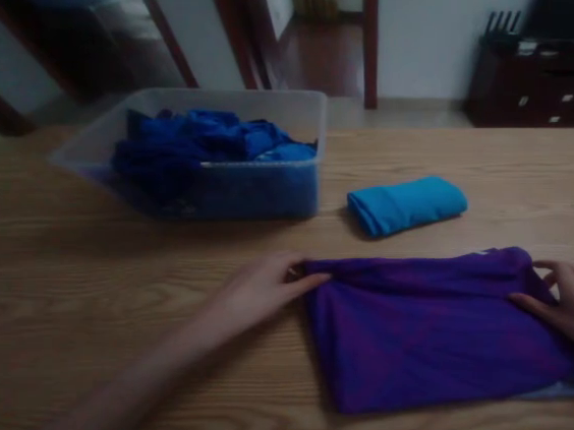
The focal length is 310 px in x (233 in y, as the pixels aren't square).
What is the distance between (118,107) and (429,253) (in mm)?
527

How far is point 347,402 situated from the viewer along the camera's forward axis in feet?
0.872

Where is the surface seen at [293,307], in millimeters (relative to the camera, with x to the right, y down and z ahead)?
(6, 142, 368)

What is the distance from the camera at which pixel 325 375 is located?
0.950 ft

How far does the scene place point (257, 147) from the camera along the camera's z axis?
0.485 metres

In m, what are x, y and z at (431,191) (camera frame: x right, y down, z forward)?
(0.217, -0.052, 0.455)

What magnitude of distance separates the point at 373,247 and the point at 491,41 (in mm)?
2327

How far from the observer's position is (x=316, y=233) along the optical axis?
0.479 metres

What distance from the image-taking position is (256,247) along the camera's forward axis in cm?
48.4

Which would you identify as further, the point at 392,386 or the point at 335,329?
the point at 335,329

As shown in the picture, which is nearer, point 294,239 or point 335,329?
point 335,329

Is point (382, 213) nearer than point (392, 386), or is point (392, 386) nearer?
point (392, 386)

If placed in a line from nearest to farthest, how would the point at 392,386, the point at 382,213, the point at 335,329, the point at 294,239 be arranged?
the point at 392,386
the point at 335,329
the point at 382,213
the point at 294,239

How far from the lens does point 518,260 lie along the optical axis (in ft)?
1.093

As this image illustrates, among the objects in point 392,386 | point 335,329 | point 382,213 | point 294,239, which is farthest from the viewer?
point 294,239

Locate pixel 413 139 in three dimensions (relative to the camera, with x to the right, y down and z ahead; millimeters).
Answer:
(279, -231, 691)

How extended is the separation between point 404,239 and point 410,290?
12.3 centimetres

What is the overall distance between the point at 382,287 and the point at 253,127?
379 millimetres

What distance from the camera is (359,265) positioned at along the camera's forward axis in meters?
0.342

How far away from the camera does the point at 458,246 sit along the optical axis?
39.1 centimetres

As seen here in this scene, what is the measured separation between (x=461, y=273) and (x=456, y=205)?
17.3 centimetres

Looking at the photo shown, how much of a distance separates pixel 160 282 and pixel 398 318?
306 mm

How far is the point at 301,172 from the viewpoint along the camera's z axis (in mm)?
416
